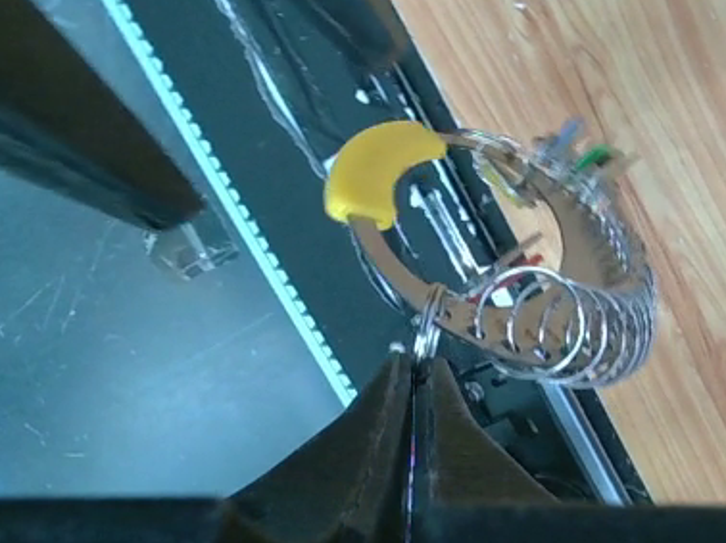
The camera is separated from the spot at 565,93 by 0.38 metres.
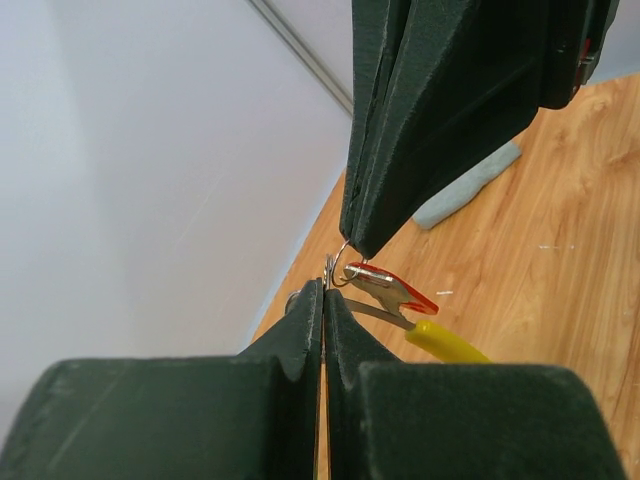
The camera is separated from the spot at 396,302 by 0.16 metres.
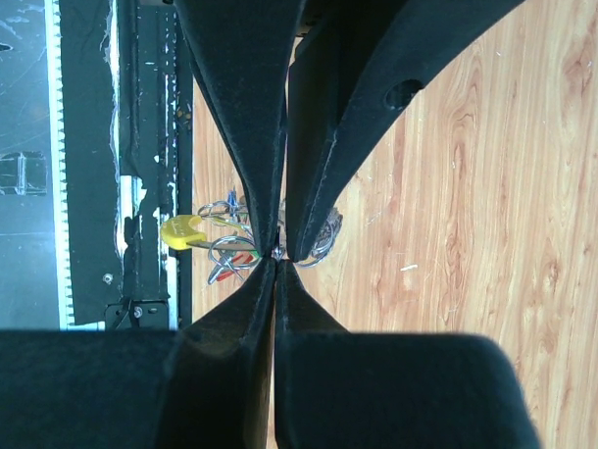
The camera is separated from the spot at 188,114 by 0.44 metres.
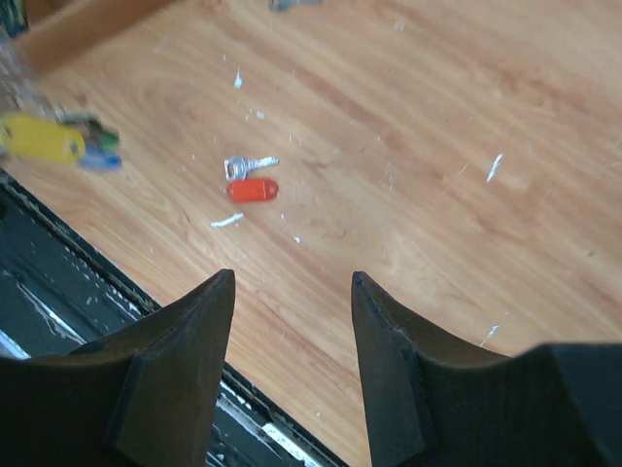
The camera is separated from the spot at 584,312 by 0.32 metres.
